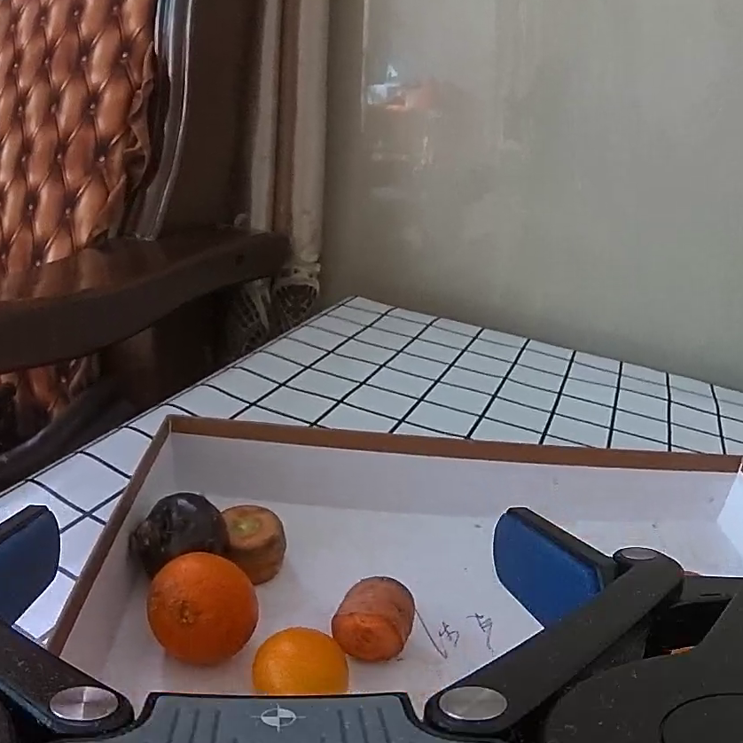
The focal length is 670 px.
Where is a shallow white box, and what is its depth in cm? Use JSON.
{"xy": [410, 510], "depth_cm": 33.0}
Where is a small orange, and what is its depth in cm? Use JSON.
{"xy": [296, 662], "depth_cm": 20.5}
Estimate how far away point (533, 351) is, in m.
0.57
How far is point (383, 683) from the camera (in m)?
0.23
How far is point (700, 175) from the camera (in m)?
0.50
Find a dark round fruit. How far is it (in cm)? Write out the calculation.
Pixel: (183, 522)
Edges: (130, 544), (222, 517)
Span in the image = sqrt((222 - 130)^2 + (544 - 517)^2) = 96 px
Physical span: about 4.0 cm
Depth = focal length * physical span / span in the image = 670 * 4.0 / 96 = 27.9 cm
